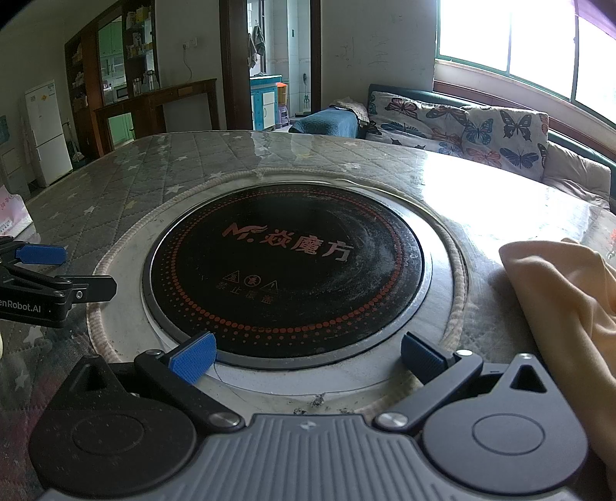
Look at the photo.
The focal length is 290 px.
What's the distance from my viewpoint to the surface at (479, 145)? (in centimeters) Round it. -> 132 centimeters
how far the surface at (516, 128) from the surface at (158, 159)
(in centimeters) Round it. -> 178 centimeters
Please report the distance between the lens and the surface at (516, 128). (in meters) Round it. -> 1.19 meters
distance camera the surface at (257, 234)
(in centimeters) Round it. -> 25 centimeters
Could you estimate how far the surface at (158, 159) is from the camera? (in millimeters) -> 444 millimeters
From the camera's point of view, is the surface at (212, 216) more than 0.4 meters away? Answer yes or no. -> no
